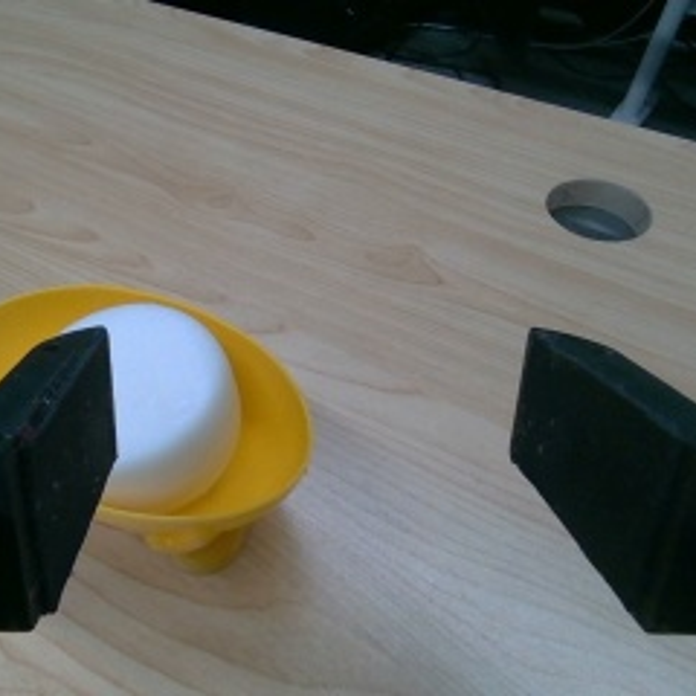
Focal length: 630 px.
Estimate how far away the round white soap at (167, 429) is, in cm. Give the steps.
Physical size ~ 6.4 cm
Endpoints: (137, 304), (185, 502)
Size in pixels = sqrt((185 - 137)**2 + (502 - 304)**2) = 204 px
Depth = focal length * physical size / size in pixels = 630 * 6.4 / 204 = 19.8 cm
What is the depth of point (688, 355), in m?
0.257
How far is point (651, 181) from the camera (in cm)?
32.8
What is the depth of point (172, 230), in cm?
32.7
